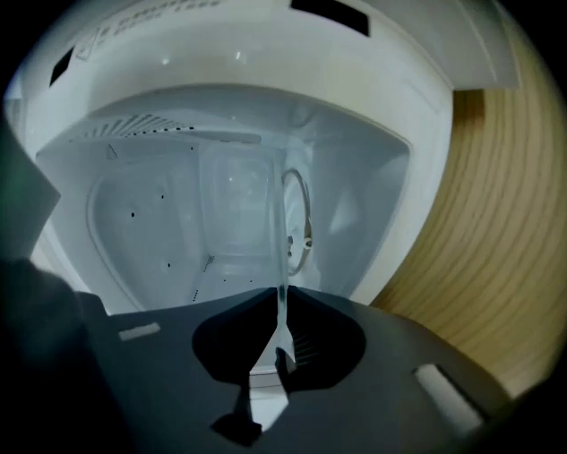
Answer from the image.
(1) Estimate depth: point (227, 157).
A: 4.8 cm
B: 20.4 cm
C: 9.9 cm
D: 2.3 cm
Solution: B
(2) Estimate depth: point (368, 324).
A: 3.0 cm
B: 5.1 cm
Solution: B
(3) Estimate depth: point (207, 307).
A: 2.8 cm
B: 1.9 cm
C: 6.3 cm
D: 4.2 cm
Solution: C
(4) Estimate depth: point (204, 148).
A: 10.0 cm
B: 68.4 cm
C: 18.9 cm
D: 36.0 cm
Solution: C
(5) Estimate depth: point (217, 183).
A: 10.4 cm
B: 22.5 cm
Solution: B
